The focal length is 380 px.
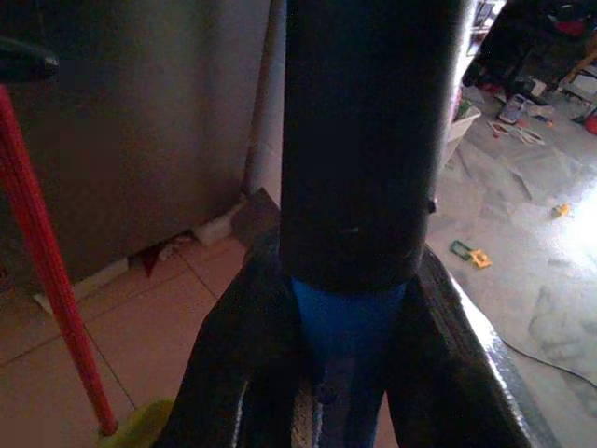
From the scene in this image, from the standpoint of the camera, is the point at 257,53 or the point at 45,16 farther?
the point at 257,53

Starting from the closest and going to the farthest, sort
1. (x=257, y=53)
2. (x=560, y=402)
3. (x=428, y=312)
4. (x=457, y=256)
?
(x=428, y=312)
(x=257, y=53)
(x=560, y=402)
(x=457, y=256)

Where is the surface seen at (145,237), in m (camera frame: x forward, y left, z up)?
(0.935, 0.374, -0.046)

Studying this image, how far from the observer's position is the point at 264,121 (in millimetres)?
1041

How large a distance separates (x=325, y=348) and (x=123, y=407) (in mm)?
897

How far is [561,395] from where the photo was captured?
41.22 inches

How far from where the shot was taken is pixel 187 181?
3.014 ft

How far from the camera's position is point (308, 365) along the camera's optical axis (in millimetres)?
66

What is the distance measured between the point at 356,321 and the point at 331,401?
18 mm

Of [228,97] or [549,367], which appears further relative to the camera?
[549,367]

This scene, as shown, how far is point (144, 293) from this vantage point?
96.0 cm

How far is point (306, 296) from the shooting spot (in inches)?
2.84

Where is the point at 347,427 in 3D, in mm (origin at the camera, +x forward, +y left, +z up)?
(79, -10, -43)

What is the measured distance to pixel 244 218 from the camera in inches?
44.66

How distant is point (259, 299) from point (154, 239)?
3.150 ft

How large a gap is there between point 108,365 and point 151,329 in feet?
0.370

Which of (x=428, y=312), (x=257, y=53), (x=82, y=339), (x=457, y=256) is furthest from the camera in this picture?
(x=457, y=256)

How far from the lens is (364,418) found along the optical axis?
8.1 centimetres

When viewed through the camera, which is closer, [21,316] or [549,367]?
[21,316]

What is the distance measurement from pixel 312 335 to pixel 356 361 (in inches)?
0.40

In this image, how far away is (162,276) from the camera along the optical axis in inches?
39.49

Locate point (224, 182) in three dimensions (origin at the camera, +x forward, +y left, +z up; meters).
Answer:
(1.024, 0.199, 0.097)

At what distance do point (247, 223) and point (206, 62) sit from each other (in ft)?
1.647
